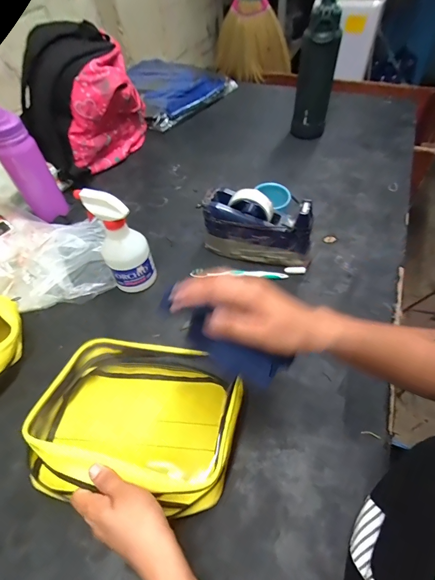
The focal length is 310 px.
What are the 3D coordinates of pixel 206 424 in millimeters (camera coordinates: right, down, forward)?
(-14, 184, 421)

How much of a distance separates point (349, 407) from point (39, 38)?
3.359 feet

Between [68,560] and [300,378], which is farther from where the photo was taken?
[300,378]

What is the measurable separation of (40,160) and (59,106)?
0.162 meters

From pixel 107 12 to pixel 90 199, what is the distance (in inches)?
47.53

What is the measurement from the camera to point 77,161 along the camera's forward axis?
77.5 cm

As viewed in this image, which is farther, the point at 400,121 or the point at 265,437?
the point at 400,121

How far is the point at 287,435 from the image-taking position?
0.408m

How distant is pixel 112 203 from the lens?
458 millimetres

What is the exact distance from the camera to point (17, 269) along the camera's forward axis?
23.11 inches

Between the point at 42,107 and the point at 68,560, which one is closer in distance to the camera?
the point at 68,560

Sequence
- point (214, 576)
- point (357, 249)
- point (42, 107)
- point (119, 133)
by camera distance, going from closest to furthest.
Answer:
point (214, 576)
point (357, 249)
point (42, 107)
point (119, 133)

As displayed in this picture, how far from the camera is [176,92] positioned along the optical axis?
101.3 centimetres

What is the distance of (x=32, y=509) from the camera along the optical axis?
372 millimetres

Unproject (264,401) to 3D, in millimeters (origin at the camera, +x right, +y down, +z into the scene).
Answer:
(66, 155, 431)

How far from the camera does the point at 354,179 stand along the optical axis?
0.757 m

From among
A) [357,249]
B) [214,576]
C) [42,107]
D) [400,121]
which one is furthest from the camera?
[400,121]

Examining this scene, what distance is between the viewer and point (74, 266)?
0.593m

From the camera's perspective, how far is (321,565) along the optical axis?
12.95 inches

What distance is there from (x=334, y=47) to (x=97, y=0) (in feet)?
3.276

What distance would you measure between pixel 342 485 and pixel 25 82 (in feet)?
3.468

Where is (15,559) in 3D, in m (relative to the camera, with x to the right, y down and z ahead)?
(-0.226, 0.302, 0.345)

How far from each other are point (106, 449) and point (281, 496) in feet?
0.773
